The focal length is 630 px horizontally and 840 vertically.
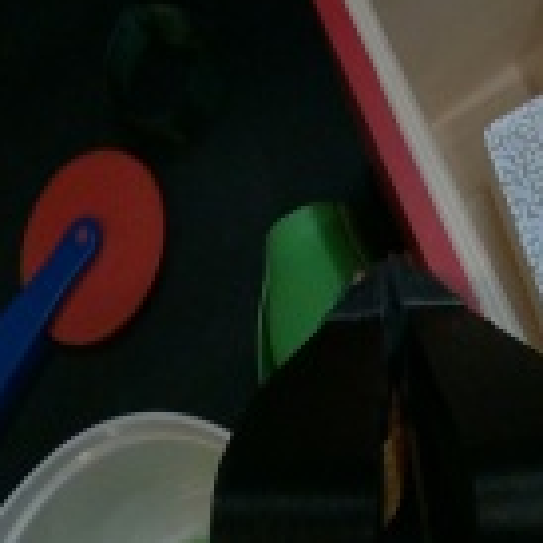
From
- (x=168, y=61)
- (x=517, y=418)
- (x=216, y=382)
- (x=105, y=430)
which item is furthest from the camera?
(x=168, y=61)

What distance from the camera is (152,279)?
26.6 centimetres

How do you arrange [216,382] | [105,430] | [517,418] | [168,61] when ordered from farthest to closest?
1. [168,61]
2. [216,382]
3. [105,430]
4. [517,418]

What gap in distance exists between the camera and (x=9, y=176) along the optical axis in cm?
30.7

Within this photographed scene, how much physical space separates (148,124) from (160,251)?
44 millimetres

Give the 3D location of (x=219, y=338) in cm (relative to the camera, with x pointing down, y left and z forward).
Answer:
(2.0, 2.0, 25.9)

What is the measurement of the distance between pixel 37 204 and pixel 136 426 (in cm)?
12.7

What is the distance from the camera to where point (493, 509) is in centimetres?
7.1

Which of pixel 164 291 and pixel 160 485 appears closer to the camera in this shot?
pixel 160 485

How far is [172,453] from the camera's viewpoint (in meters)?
0.205

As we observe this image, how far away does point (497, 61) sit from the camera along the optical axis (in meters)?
0.222

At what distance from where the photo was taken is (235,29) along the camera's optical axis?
29.4 centimetres

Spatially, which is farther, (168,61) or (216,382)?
(168,61)

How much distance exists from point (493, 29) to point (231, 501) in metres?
0.174

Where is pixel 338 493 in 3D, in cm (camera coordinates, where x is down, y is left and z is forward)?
(1.9, -0.8, 7.4)

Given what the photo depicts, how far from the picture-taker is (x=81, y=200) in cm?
28.6

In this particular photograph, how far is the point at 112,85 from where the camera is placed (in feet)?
0.942

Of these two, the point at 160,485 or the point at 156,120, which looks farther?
the point at 156,120

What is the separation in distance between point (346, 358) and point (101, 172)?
0.691 feet

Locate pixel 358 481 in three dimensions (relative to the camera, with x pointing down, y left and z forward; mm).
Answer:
(19, -10, 74)

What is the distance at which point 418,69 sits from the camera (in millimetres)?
203

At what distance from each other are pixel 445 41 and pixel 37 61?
21.3cm

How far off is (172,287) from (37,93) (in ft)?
0.361
